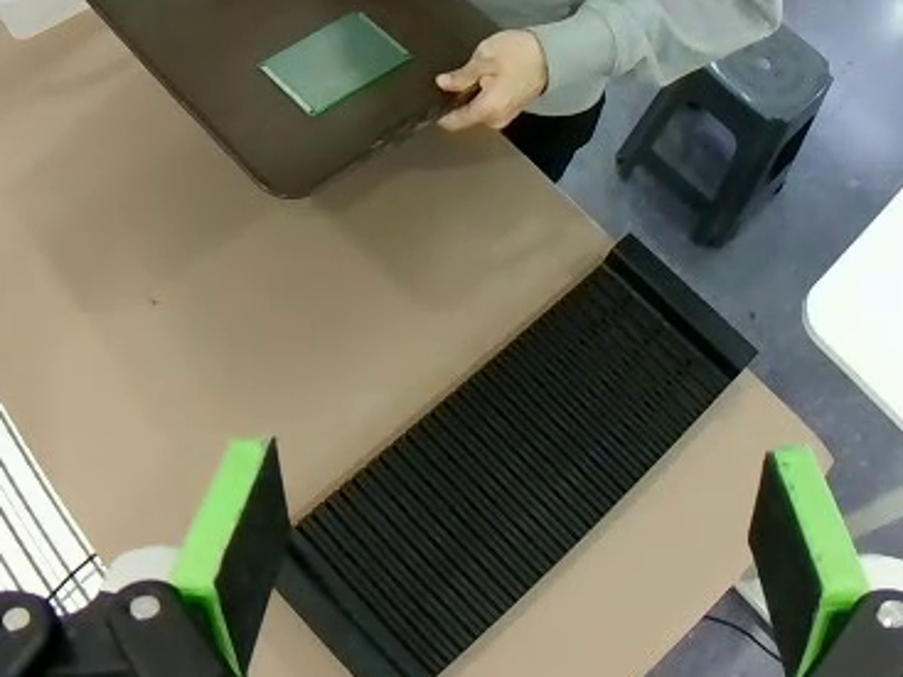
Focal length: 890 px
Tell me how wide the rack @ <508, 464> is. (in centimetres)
Best guess: 17.9 centimetres.
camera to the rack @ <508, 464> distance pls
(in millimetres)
Estimated at 776 millimetres.
